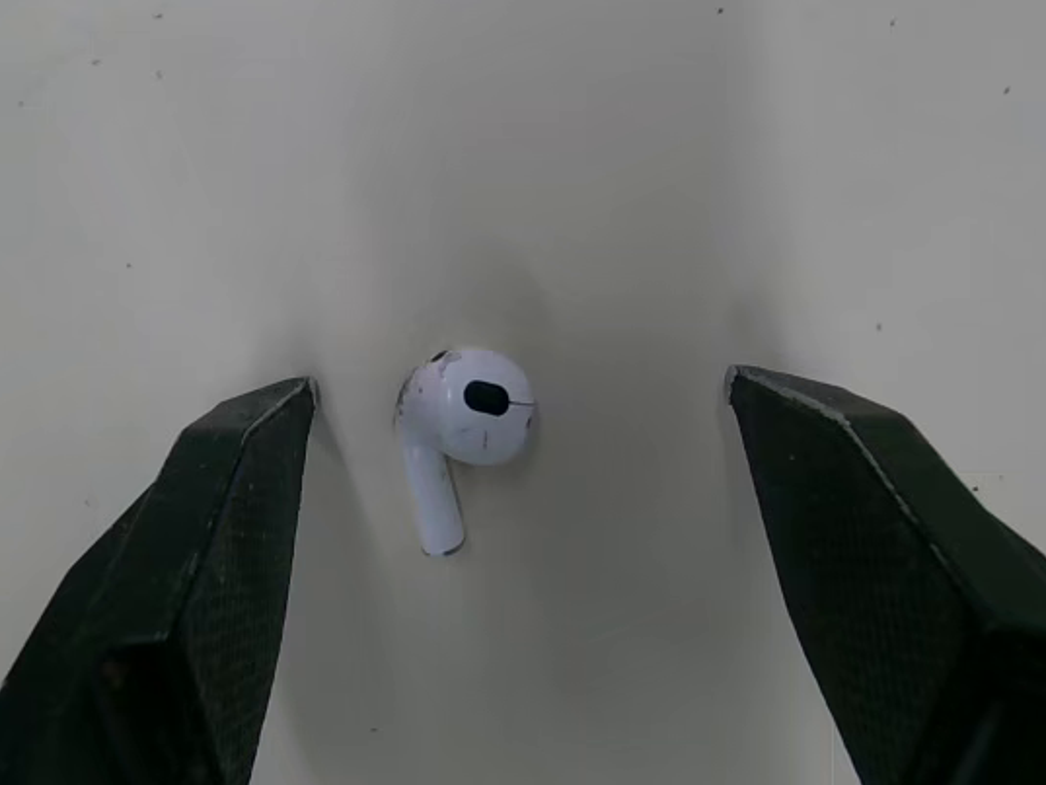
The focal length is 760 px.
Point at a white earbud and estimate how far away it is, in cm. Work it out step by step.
Position in the image: (464, 406)
Opposite edges: (406, 460), (526, 436)
Apparent span = sqrt((526 - 406)**2 + (460 - 436)**2) = 122 px
Real span ~ 1.7 cm
Distance from the camera = focal length * real span / apparent span = 760 * 1.7 / 122 = 10.6 cm
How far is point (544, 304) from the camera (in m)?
0.10
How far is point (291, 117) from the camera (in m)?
0.10
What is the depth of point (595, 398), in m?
0.11
